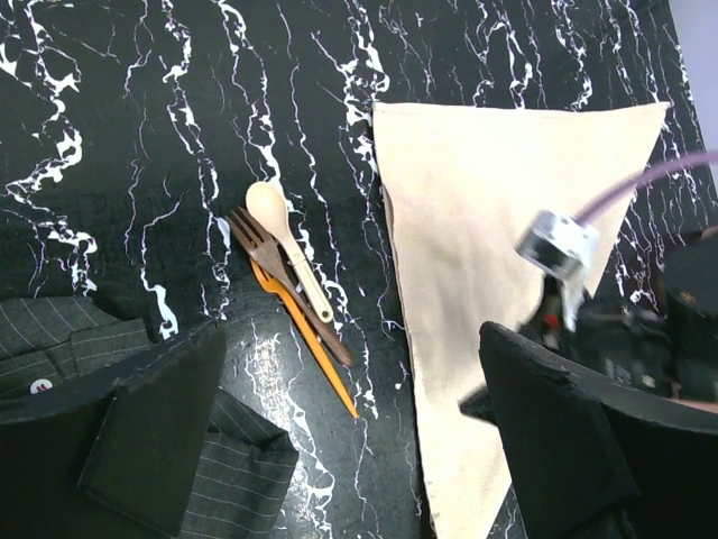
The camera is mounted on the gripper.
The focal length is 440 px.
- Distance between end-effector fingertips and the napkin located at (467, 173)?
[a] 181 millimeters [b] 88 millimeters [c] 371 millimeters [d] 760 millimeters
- [c]
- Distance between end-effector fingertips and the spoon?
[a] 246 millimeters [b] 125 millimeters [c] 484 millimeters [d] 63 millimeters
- [a]
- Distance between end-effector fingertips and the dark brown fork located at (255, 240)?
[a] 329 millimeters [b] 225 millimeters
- [b]
